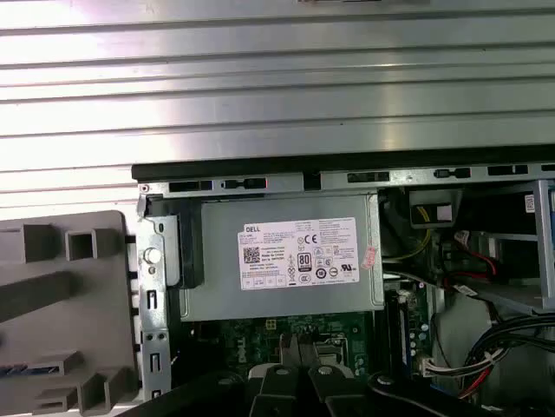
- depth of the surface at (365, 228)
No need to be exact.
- Around 22 centimetres.
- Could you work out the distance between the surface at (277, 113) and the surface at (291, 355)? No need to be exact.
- Around 30 centimetres.
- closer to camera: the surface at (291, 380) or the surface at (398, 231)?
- The surface at (291, 380).
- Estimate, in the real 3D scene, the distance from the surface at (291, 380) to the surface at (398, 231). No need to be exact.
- Around 31 centimetres.
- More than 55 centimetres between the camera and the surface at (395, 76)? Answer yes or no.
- No.
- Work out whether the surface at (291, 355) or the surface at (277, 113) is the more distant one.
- The surface at (277, 113).
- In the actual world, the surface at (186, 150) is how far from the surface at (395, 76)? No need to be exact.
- Around 25 centimetres.
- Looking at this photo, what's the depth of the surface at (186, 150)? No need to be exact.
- Around 38 centimetres.
